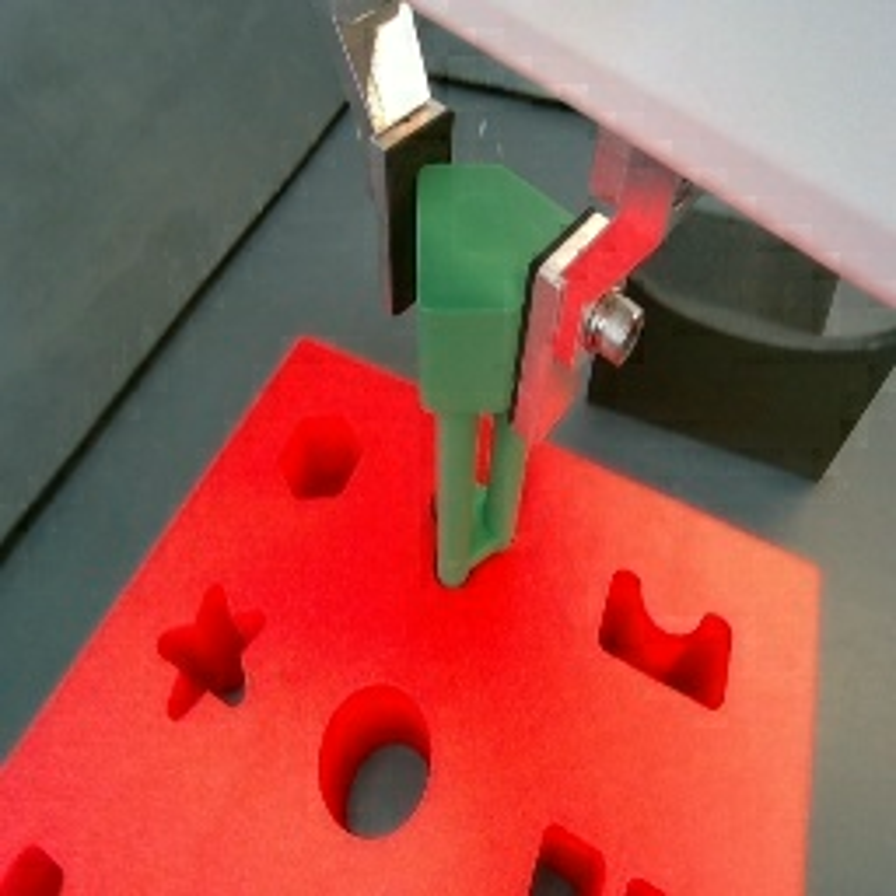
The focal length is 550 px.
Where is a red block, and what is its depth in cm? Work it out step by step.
Position in the image: (621, 701)
Endpoints: (110, 619), (813, 619)
Size in pixels = 813 − 110 = 703 px
True size ≈ 24.5 cm
Distance from the camera = focal length × true size ÷ size in pixels = 550 × 24.5 ÷ 703 = 19.2 cm
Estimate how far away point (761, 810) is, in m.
0.158
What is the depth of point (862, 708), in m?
0.213
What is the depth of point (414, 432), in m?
0.229
